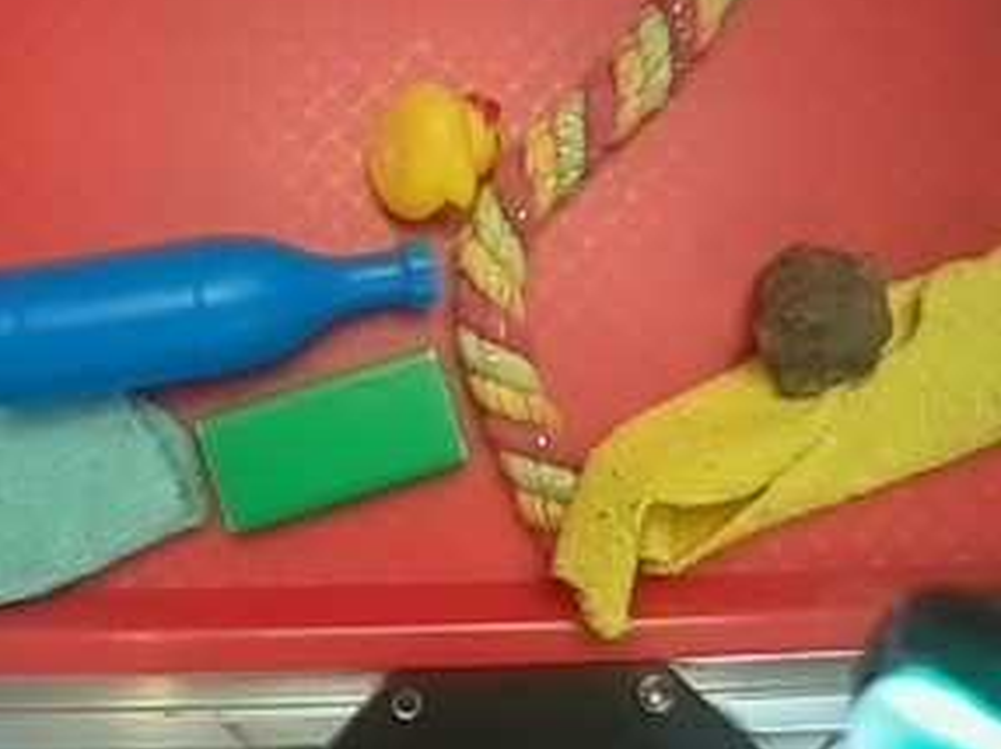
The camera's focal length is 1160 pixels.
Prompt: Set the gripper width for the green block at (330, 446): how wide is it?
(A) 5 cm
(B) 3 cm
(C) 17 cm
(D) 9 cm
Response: (B)

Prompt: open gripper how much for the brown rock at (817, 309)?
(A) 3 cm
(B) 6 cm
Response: (A)

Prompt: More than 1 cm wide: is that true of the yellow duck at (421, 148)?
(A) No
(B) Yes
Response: (B)

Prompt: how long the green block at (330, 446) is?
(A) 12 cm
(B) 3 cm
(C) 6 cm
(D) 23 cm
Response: (C)

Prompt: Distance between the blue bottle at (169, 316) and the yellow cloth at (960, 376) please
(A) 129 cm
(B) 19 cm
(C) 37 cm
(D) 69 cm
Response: (B)

